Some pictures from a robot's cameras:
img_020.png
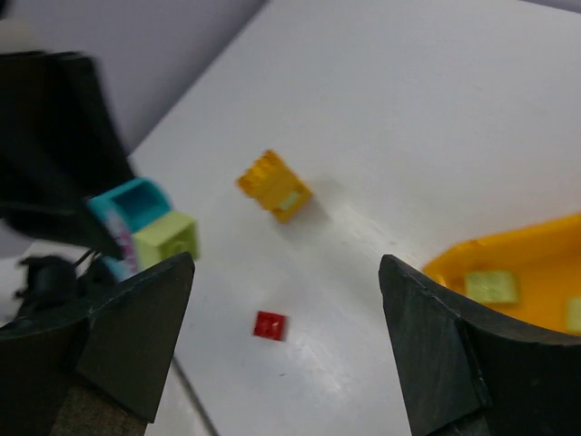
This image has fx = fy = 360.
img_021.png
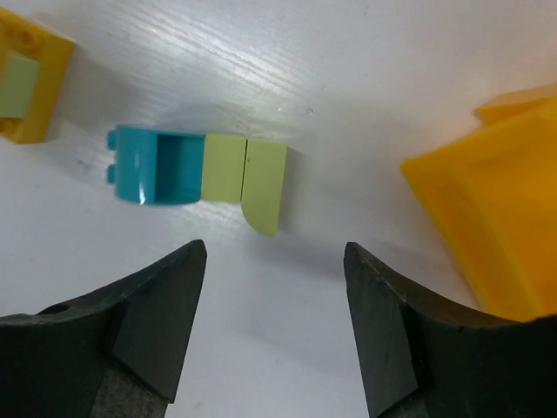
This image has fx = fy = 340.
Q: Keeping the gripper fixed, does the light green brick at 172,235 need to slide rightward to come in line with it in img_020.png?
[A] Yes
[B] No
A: [A] Yes
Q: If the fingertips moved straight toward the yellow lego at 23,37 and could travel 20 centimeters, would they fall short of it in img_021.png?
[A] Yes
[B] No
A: [B] No
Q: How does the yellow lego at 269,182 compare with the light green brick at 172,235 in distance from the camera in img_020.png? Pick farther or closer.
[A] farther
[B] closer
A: [A] farther
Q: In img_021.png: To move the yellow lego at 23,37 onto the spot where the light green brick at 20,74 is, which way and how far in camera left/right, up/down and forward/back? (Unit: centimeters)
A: Left 0.1 centimeters, down 1.9 centimeters, back 0.2 centimeters.
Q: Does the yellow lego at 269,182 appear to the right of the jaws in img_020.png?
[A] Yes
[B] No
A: [B] No
